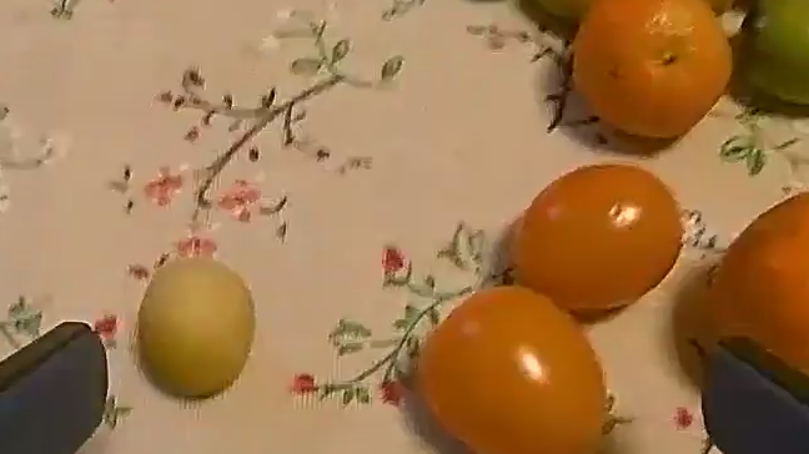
Is the width of the pale yellow fruit located at (196, 327) larger than 4 cm? Answer: No
Which is it in the photo: is the pale yellow fruit located at (196, 327) to the left or to the right of the orange fruit located at (514, 377)? Answer: left
